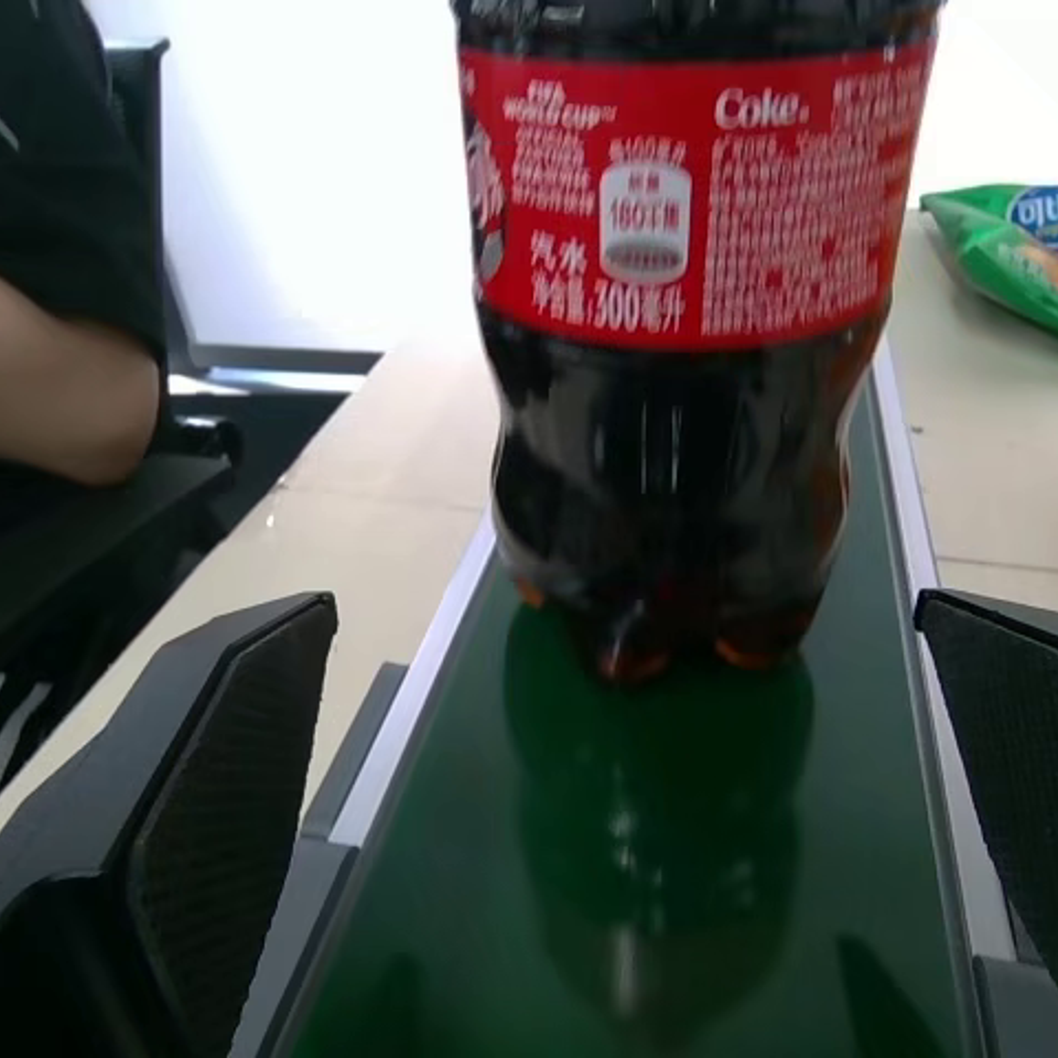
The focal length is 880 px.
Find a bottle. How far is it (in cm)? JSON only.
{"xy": [688, 166], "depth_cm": 10.3}
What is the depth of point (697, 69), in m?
0.096
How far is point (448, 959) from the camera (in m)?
0.113
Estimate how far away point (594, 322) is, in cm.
11.8
